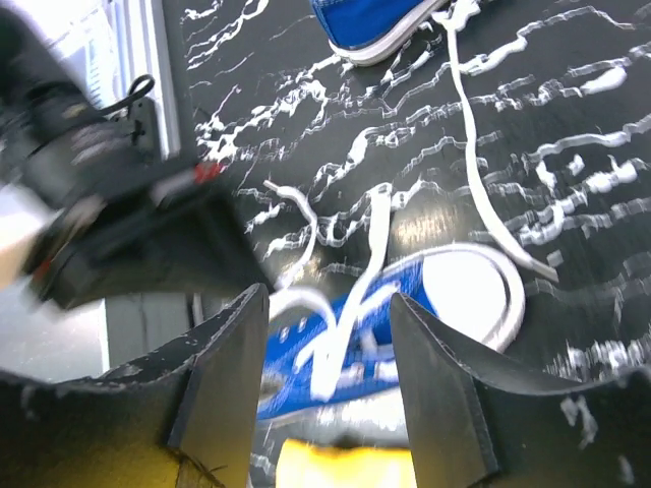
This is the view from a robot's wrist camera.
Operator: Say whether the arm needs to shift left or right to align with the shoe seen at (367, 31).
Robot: I'd say right.
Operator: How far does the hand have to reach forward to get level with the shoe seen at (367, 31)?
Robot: It's 269 millimeters.
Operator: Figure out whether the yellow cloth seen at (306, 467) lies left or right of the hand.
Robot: That's left.
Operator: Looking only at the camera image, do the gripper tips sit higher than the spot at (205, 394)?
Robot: Yes.
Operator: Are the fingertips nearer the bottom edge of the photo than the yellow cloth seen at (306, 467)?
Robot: No.
